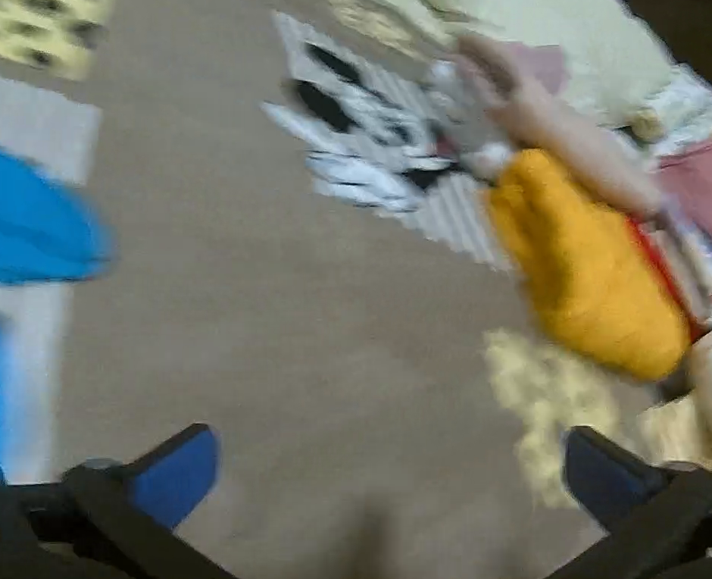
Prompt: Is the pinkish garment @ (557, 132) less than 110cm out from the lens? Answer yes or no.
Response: Yes.

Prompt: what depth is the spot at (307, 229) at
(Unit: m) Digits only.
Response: 0.337

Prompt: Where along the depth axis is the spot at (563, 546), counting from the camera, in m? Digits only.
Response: 0.282

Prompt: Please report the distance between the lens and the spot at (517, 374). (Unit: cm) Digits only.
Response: 36.6

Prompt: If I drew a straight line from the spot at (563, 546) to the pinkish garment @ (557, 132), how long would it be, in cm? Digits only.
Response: 36.4

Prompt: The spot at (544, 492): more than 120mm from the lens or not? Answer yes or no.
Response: Yes.

